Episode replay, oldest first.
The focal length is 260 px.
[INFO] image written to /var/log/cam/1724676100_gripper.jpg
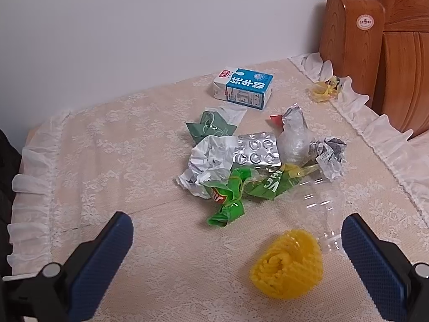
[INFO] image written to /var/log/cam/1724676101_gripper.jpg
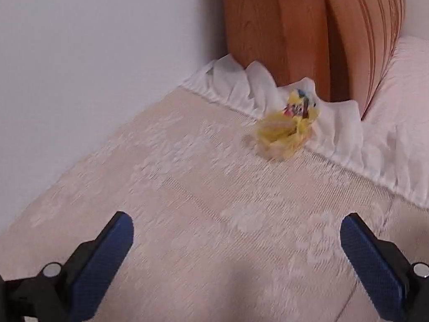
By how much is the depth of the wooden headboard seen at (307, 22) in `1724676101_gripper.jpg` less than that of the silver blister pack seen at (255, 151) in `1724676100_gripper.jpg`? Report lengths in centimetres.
7.9
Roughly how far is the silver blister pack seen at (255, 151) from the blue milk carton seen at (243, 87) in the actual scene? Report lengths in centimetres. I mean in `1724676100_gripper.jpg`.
14.6
